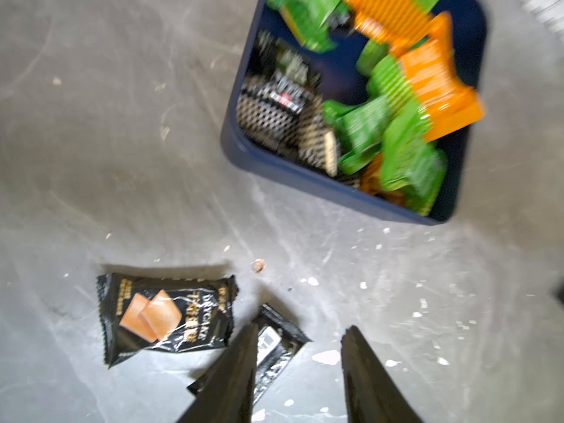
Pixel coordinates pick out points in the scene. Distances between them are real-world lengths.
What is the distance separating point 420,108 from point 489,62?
0.686 ft

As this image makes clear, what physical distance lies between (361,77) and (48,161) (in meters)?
0.242

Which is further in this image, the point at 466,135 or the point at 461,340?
the point at 461,340

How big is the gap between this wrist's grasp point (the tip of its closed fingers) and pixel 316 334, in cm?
12.9

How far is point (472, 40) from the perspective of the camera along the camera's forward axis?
7.88 inches

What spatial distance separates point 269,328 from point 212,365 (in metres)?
0.051

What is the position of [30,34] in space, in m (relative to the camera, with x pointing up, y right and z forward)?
(0.097, -0.147, 0.144)

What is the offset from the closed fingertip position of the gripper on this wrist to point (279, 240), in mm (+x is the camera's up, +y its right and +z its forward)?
(25, -8, 101)

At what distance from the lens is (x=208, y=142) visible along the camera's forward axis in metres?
0.177

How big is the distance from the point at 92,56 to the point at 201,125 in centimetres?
7.2

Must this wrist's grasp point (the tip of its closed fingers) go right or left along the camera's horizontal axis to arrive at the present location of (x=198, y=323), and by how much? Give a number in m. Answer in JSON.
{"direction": "left", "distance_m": 0.062}

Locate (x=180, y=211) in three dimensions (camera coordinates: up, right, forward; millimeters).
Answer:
(0, -72, 173)

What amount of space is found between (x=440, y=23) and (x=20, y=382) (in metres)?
0.366

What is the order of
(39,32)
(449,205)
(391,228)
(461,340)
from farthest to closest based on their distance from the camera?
(461,340), (391,228), (449,205), (39,32)

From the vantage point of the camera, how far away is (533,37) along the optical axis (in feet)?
1.015

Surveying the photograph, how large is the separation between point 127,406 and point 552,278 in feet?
1.802

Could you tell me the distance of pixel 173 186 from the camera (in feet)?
0.561

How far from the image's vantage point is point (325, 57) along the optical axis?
20.3 cm

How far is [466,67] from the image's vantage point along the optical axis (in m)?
0.203

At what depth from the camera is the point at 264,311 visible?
182 millimetres

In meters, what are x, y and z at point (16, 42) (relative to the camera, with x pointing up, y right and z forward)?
(0.091, -0.152, 0.143)

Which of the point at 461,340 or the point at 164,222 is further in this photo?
the point at 461,340

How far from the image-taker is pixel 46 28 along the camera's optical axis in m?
0.146

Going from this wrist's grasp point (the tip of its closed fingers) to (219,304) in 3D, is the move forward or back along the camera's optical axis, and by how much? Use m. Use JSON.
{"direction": "forward", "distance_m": 0.071}

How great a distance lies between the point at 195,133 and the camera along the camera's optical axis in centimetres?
17.4

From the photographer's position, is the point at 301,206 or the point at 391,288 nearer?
the point at 301,206

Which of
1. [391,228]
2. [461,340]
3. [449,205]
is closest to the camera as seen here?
[449,205]
